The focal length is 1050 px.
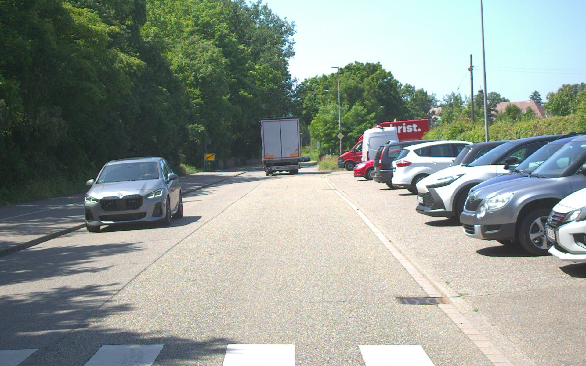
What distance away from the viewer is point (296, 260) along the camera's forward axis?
15066 mm

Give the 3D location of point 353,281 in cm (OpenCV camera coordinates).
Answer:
(76, 123, 1270)

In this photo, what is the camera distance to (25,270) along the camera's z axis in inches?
602

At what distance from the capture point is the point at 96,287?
12.4m

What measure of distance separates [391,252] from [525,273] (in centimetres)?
384

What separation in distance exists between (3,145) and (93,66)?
35.0 ft

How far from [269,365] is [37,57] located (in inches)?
1266

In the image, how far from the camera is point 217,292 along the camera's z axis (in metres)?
11.6

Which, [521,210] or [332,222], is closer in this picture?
[521,210]

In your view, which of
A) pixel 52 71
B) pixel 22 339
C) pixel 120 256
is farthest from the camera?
pixel 52 71

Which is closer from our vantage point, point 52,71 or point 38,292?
point 38,292

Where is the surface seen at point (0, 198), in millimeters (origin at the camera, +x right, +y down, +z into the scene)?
(-9388, 611, 33747)

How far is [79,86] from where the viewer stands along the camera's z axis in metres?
48.8

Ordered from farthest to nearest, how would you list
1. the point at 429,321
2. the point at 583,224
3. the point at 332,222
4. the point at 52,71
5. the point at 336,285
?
the point at 52,71 > the point at 332,222 > the point at 336,285 > the point at 583,224 > the point at 429,321

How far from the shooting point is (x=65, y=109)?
42493 millimetres

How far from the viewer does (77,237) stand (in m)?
21.8

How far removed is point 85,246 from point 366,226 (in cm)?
578

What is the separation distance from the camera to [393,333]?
9091 millimetres

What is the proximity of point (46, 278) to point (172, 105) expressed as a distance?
54515 mm

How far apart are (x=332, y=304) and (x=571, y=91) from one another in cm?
3462

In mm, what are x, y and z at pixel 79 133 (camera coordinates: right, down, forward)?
(-9932, -2149, 49185)

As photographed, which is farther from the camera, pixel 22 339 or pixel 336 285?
pixel 336 285

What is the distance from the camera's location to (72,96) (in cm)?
4716
